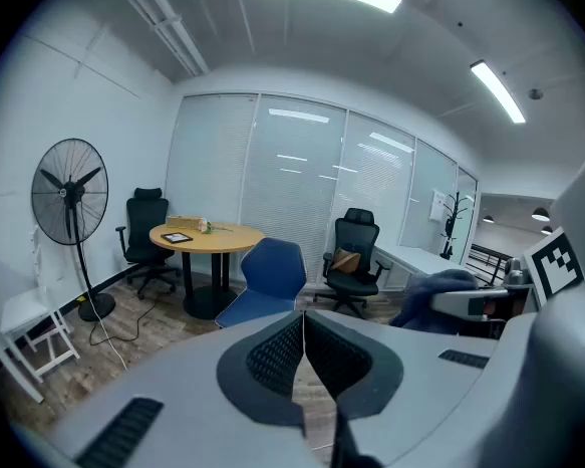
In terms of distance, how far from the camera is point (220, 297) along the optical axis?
3.899 feet

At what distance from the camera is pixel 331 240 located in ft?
5.888

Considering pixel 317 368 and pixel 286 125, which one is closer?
pixel 317 368

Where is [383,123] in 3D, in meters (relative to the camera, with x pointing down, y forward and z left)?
(-1.447, 1.512, -1.158)

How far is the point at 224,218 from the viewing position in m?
1.704

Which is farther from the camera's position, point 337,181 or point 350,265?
point 337,181

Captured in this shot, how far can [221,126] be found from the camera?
1491mm

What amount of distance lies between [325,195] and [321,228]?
390 millimetres

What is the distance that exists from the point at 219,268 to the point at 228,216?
2.481 ft

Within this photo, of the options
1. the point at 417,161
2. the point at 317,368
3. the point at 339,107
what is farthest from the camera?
the point at 417,161

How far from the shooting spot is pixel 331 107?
58.32 inches

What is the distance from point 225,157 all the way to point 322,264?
1.734m

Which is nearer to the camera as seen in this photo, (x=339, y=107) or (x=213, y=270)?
(x=213, y=270)

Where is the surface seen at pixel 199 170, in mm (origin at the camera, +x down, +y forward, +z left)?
(-757, 1583, 1111)

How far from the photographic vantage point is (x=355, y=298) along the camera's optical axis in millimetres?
1579

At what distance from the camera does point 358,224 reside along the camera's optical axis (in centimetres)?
162.7

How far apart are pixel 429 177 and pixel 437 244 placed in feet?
3.632

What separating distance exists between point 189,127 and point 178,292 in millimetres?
1954

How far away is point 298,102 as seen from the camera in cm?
146.4

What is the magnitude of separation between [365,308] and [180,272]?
2.362 m

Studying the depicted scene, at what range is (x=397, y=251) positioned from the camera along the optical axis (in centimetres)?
150.7

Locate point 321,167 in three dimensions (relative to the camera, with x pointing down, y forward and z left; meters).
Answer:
(-0.762, 1.624, -0.325)

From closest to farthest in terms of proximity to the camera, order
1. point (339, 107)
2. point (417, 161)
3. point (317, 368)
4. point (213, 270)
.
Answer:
point (317, 368) → point (213, 270) → point (339, 107) → point (417, 161)
